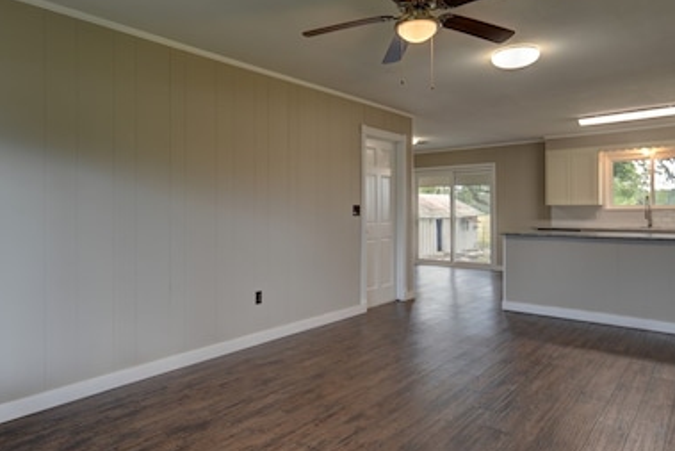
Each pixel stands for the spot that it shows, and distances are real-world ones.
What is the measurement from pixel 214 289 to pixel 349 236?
1959 millimetres

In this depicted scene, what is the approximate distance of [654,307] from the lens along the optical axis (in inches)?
193

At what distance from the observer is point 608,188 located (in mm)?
7704

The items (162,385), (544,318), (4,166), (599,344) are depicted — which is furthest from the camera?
(544,318)

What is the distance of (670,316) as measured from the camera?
4.83 metres

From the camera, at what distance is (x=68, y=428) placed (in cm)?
258

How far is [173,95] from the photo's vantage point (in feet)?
11.4

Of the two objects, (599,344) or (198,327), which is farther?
(599,344)

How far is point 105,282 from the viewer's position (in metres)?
3.08

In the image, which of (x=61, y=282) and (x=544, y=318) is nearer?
(x=61, y=282)

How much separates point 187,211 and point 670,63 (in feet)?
14.2

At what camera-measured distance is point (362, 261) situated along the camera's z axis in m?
5.52

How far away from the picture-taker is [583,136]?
7.80 metres

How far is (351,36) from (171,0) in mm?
1274

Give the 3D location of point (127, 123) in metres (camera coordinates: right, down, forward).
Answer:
(-1.50, -0.72, 3.17)

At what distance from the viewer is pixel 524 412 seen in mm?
2931

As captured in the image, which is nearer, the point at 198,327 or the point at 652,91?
the point at 198,327

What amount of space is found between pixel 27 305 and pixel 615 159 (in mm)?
8115

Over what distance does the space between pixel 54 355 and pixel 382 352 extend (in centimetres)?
252

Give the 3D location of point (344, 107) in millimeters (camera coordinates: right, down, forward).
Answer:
(60, -1340, 5218)

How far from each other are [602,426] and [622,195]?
5896 mm

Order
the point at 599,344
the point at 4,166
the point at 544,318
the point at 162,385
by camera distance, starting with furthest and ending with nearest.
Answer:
the point at 544,318, the point at 599,344, the point at 162,385, the point at 4,166

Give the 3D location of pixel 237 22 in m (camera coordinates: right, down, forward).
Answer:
(-0.69, -1.40, 3.09)
